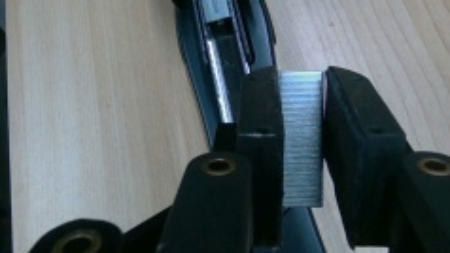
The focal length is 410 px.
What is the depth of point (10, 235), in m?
0.280
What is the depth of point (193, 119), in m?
0.224
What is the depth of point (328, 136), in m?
0.098
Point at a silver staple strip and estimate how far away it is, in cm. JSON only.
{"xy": [301, 84], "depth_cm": 10.5}
